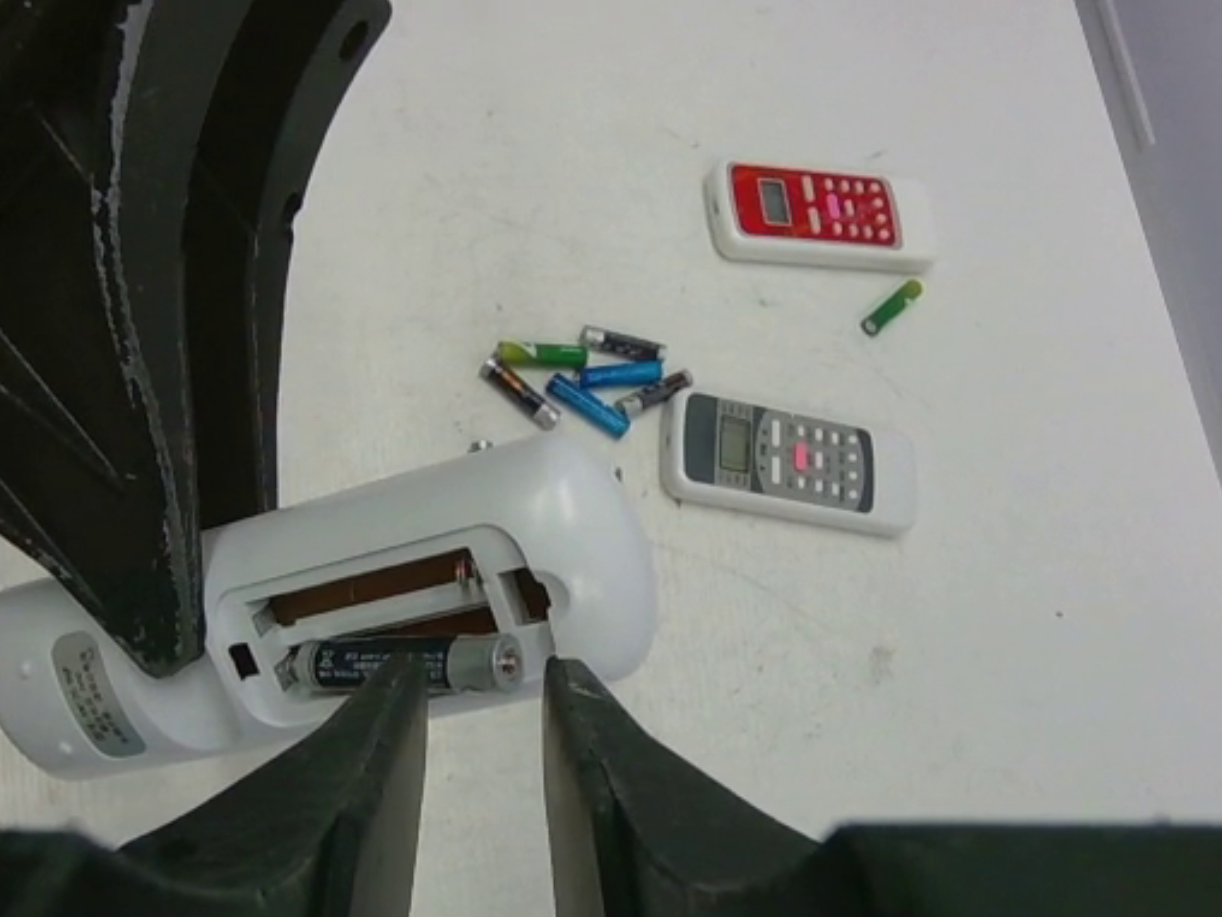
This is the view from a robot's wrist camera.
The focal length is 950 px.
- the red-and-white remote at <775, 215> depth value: 19 inches
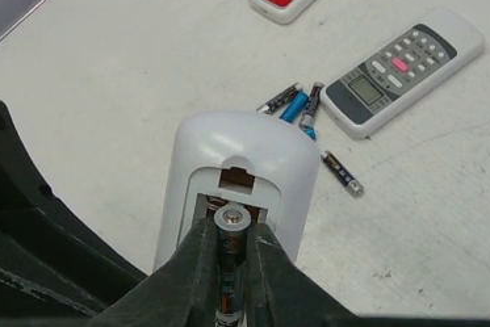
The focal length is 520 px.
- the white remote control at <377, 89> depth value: 16 inches
